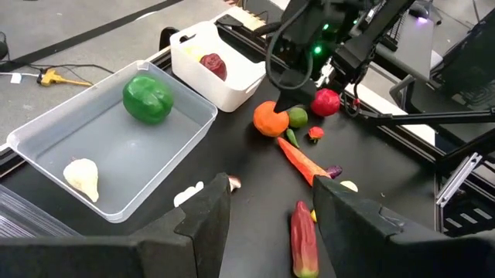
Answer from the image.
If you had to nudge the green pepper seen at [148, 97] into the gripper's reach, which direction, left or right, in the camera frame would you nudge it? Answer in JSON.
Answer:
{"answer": "right"}
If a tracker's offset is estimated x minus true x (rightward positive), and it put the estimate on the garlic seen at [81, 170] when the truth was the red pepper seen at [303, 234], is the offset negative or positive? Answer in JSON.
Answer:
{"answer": "negative"}
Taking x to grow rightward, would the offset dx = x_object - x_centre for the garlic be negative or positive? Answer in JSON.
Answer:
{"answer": "negative"}
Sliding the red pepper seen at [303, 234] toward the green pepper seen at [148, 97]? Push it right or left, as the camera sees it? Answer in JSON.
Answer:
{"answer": "left"}
